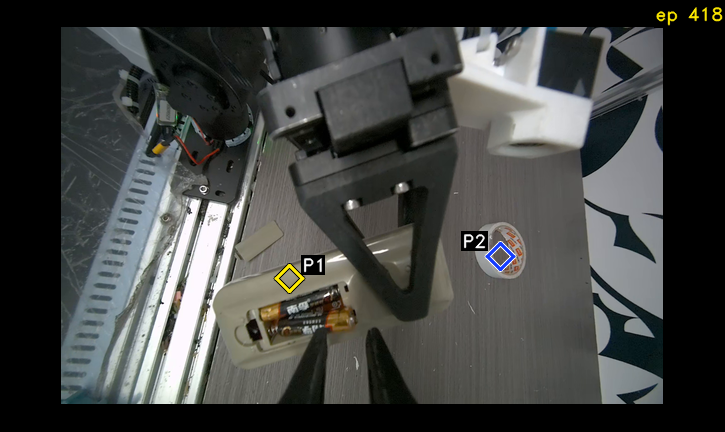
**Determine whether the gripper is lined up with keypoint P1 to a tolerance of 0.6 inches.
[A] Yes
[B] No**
[B]

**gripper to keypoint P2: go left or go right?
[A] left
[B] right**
[B]

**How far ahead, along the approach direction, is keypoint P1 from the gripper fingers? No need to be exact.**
1 inch

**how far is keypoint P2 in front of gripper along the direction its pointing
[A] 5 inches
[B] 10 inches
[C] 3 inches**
[B]

